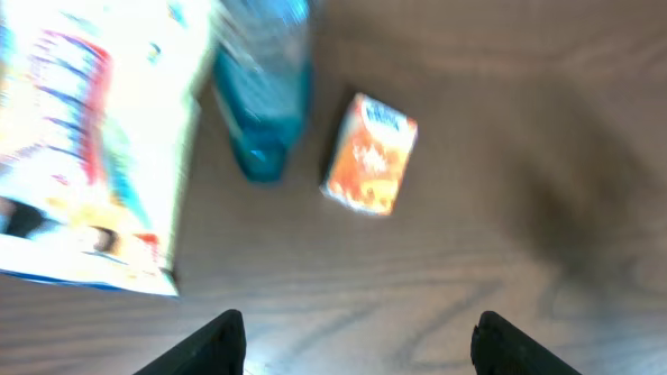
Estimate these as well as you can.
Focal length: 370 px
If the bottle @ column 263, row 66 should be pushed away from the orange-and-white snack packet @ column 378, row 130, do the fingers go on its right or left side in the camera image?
Right

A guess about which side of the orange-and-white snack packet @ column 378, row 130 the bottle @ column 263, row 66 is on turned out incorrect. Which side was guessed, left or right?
Right

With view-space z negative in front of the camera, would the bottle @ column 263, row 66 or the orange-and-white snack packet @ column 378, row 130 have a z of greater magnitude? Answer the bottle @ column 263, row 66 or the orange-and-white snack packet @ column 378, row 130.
The orange-and-white snack packet

